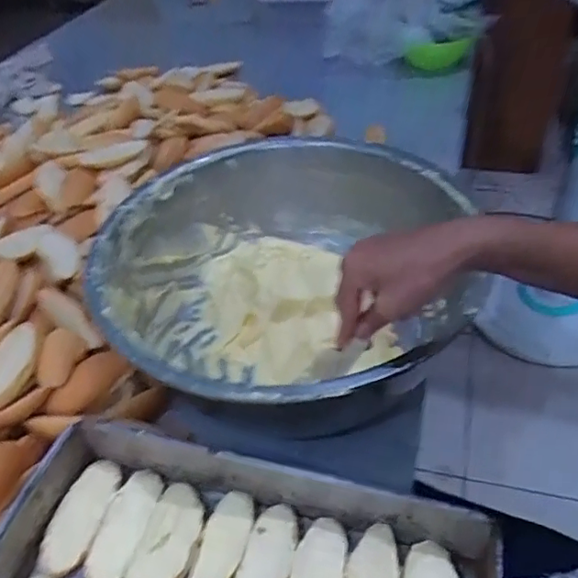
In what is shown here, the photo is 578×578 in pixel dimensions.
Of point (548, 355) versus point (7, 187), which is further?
point (548, 355)

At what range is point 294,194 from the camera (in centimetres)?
71.4

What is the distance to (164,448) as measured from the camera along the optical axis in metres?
0.481

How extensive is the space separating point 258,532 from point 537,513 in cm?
87.5

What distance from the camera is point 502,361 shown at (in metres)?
1.292

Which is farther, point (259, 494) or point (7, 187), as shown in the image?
point (7, 187)

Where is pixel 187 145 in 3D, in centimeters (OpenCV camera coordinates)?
(-13.2, -18.7, 73.3)

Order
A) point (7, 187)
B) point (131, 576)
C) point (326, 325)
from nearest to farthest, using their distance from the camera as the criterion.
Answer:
1. point (131, 576)
2. point (326, 325)
3. point (7, 187)

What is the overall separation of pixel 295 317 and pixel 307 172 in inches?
7.70

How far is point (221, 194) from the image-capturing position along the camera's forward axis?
70.2cm

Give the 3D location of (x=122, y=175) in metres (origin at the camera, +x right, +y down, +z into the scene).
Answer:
(-0.207, -0.141, 0.701)

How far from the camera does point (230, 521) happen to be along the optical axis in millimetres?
464

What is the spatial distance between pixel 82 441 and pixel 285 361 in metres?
0.225

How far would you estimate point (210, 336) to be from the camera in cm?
65.7

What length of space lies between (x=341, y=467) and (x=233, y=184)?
0.361 m

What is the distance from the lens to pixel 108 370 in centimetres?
54.9

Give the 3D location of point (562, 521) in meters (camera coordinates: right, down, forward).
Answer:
(0.538, 0.457, 1.107)

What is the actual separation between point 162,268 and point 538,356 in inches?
39.14

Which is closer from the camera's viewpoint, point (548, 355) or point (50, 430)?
point (50, 430)

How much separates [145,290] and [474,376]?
2.697 ft

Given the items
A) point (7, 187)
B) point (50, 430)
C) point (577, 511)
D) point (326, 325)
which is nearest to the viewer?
point (50, 430)

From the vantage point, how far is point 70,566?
17.94 inches

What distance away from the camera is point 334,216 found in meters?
0.725
